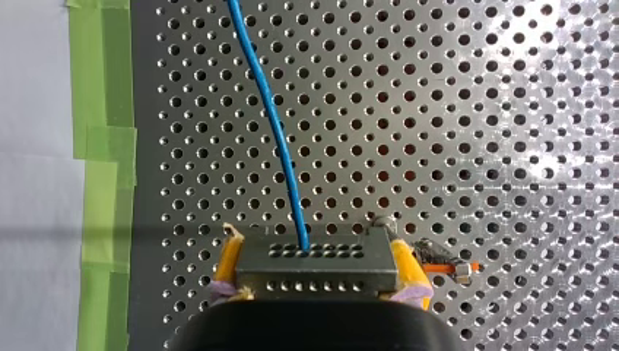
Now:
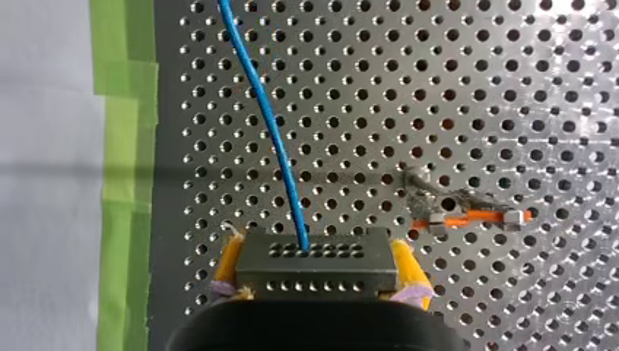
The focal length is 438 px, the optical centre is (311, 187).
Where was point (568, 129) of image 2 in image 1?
[520, 176]
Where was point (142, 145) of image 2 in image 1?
[121, 206]
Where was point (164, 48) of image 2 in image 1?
[142, 115]
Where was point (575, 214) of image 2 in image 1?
[533, 254]
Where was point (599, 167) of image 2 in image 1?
[550, 209]
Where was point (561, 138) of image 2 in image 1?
[514, 184]
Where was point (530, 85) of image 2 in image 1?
[482, 138]
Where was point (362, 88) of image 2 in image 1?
[330, 145]
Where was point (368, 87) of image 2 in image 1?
[336, 144]
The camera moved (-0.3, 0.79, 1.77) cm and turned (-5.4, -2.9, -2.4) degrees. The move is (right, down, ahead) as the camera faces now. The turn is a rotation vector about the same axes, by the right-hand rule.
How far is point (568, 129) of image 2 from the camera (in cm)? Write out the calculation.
Same point in image 1: (520, 176)
Lens distortion: small
Corrected for the turn = (520, 176) rotated by (5.4, 2.9, 2.4) degrees = (550, 143)
Parallax in x = 550 - 568 = -18 px
Pixels from centre = 550 - 311 = 239 px
Depth = (focal length · move right - pixels from centre · move ahead) / parallax = (438 · (-0.3) - 239 · 1.77) / (-18) = (-131.4 - 423.03) / (-18) = -554.43 / (-18) = 30.8 cm
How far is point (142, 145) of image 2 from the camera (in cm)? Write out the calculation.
Same point in image 1: (121, 206)
Lens distortion: small
Corrected for the turn = (121, 206) rotated by (5.4, 2.9, 2.4) degrees = (147, 157)
Parallax in y = 157 - 145 = 12 px
Pixels from centre = 157 - 187 = -30 px
Depth = (focal length · move down - pixels from centre · move ahead) / parallax = (438 · 0.79 - (-30) · 1.77) / 12 = (346.02 - (-53.1)) / 12 = 399.12 / 12 = 33.3 cm
